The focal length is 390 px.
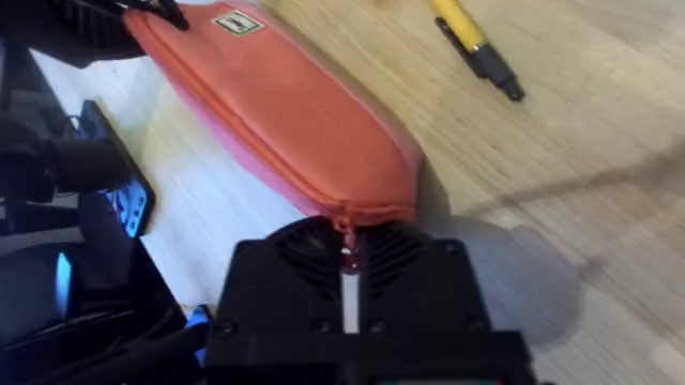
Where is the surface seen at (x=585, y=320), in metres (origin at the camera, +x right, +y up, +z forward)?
(0.116, -0.065, 0.191)

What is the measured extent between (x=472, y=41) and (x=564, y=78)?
4.9cm

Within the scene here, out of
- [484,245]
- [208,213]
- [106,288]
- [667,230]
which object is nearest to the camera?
[667,230]

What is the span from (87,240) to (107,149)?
162.7cm

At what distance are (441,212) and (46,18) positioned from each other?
0.267m

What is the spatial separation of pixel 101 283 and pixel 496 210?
1.692 m

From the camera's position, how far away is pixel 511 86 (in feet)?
0.655

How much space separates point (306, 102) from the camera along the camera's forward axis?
215 millimetres

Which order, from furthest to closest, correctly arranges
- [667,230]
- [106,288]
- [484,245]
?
[106,288] > [484,245] > [667,230]

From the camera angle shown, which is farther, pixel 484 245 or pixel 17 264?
pixel 17 264

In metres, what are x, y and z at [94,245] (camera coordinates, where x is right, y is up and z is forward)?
(-1.125, -0.261, 1.742)

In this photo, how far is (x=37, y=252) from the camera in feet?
5.342

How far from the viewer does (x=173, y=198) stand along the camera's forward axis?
418 millimetres

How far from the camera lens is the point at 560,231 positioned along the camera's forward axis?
7.66 inches

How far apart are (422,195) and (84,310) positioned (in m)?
1.638

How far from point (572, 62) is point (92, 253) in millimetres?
2008

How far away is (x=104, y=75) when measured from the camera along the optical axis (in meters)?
0.500

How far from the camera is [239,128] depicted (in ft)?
0.635

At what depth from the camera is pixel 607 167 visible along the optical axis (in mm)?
180

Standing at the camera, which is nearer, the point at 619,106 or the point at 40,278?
the point at 619,106

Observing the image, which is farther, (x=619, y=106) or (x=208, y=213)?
(x=208, y=213)

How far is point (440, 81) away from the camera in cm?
22.6

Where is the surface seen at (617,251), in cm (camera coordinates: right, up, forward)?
(12.5, -3.0, 18.1)
